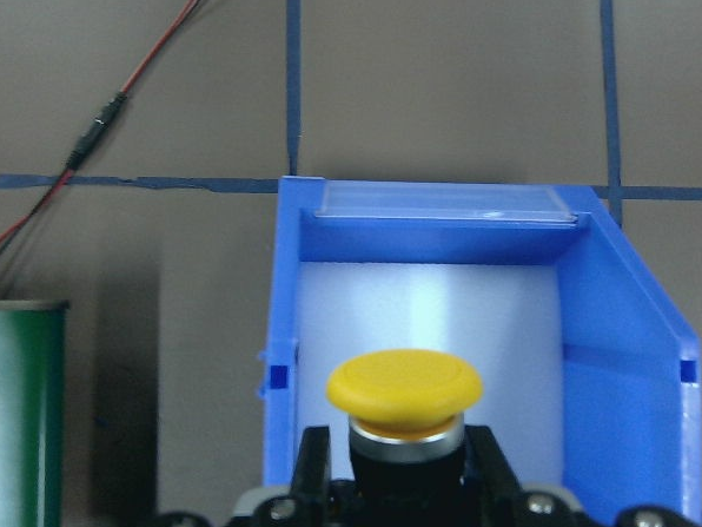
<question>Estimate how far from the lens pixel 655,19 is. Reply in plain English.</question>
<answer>I'd say 0.413 meters.</answer>
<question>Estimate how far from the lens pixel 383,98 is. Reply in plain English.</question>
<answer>I'd say 0.391 meters.</answer>
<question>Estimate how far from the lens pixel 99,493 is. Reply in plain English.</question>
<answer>I'd say 0.356 meters.</answer>
